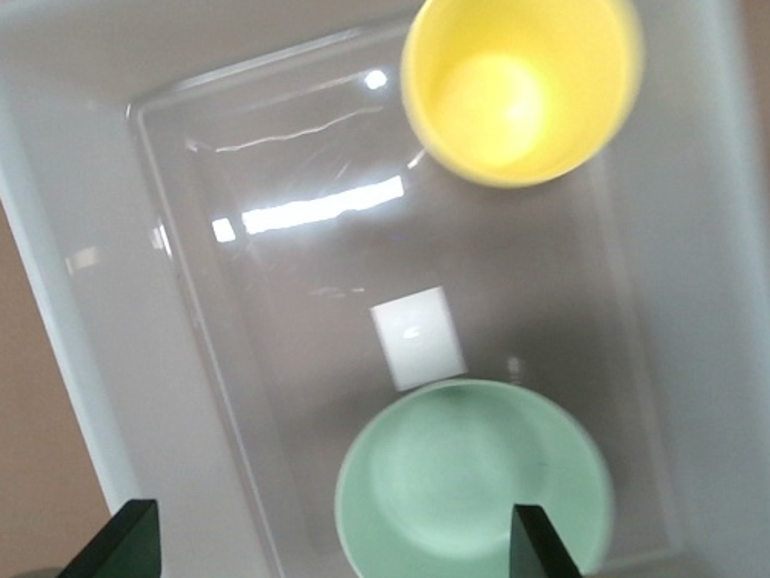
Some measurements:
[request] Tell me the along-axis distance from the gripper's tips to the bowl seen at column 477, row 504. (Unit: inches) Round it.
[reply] Roughly 5 inches.
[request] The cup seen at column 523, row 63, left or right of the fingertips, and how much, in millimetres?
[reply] Right by 78 millimetres.
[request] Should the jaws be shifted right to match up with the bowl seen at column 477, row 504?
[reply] Yes.
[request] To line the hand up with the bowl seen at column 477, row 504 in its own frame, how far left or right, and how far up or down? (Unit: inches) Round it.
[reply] Right by 2 inches, down by 2 inches.
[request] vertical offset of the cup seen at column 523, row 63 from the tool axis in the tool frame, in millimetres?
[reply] Up by 166 millimetres.
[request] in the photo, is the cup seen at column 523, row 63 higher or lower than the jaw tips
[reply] Higher.
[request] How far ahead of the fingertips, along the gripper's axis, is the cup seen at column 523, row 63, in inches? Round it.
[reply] Roughly 5 inches.
